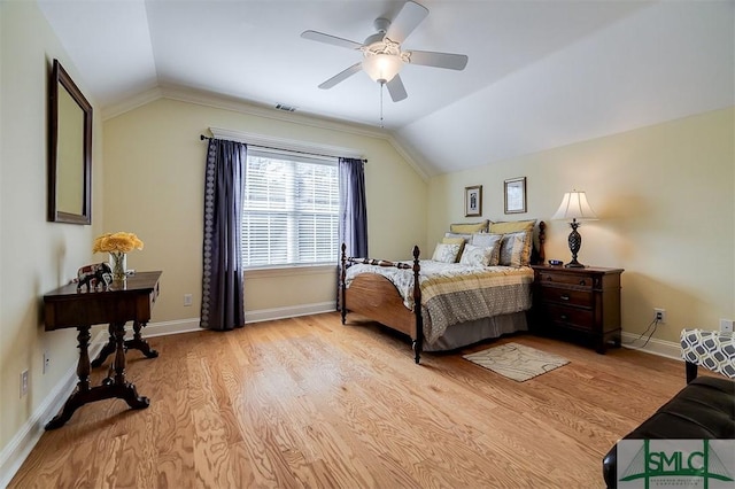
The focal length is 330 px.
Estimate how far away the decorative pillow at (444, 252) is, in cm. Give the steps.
Endpoints: (433, 253), (459, 253)
Actual size ≈ 33.8 cm
Size in the image = 459 - 433 = 26 px
Depth = focal length * actual size / size in the image = 330 * 33.8 / 26 = 429.0 cm
